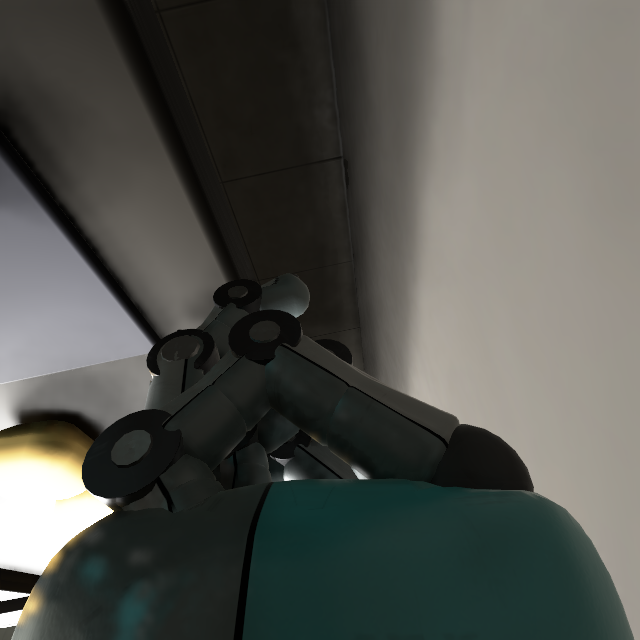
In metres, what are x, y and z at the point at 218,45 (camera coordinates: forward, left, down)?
(0.795, 0.257, -0.695)

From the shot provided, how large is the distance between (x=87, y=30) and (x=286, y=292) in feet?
0.824

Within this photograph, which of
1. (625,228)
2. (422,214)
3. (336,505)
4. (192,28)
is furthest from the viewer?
(192,28)

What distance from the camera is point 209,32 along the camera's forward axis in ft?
2.548

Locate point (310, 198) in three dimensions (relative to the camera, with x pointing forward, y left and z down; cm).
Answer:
(109.1, 3.3, -42.2)

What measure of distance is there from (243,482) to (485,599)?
0.147 feet

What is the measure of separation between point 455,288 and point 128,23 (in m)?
0.376

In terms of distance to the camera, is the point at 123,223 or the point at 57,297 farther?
the point at 57,297

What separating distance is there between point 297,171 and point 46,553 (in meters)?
1.374

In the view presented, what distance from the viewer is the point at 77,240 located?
0.945 feet

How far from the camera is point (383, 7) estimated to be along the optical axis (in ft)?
1.395

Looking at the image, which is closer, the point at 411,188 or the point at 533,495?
the point at 533,495

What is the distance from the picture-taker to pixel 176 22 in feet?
2.486

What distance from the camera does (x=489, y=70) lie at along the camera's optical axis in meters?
0.241

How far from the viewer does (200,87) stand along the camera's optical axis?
847mm

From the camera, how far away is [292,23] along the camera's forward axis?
2.574 ft

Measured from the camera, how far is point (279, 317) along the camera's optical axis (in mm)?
66

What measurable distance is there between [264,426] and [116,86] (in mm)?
284

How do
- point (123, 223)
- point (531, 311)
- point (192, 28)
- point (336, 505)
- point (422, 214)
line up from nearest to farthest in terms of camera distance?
point (336, 505) < point (531, 311) < point (123, 223) < point (422, 214) < point (192, 28)

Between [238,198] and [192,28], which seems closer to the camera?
[192,28]

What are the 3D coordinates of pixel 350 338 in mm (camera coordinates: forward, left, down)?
(1612, -156, 95)

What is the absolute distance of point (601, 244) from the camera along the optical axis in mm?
178

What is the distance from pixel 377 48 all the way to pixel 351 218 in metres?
0.633
